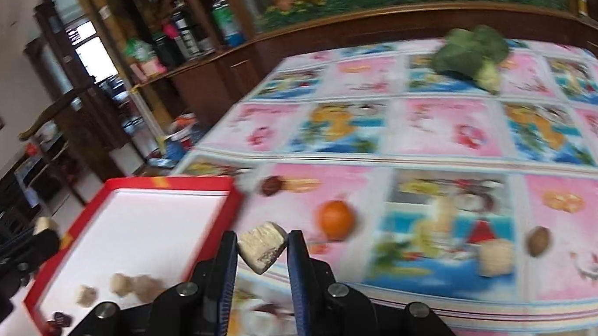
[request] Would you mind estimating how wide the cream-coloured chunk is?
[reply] 22 millimetres
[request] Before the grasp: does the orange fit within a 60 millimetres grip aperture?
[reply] Yes
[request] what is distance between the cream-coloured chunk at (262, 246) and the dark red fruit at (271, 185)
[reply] 181 millimetres
